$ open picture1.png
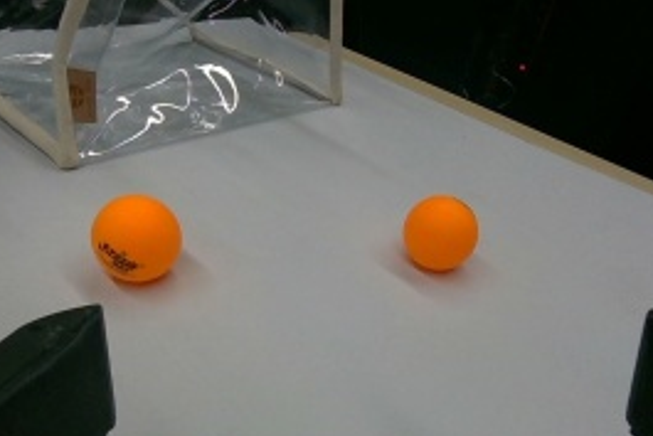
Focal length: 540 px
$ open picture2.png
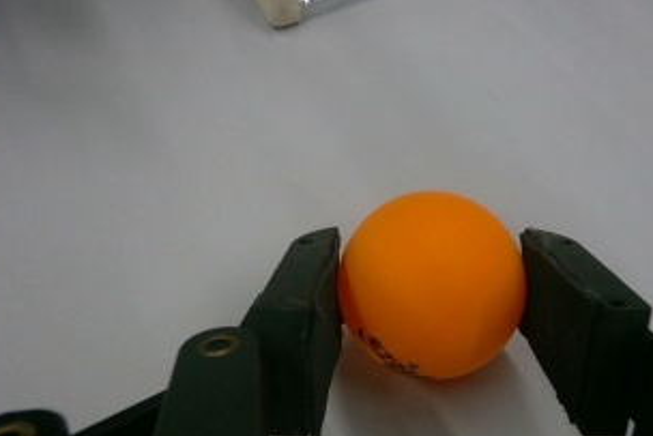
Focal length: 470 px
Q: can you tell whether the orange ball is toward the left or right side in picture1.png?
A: left
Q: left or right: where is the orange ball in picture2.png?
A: right
